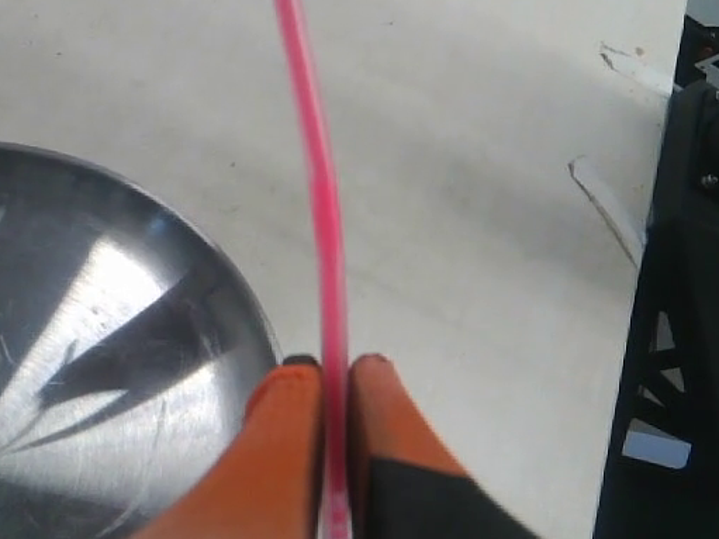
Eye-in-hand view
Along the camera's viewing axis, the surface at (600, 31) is 0.460m out.
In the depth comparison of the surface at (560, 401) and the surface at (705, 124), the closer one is the surface at (560, 401).
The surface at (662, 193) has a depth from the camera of 0.418m.
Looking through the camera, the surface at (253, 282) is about 0.323m away.
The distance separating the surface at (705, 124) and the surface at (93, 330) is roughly 0.363m.
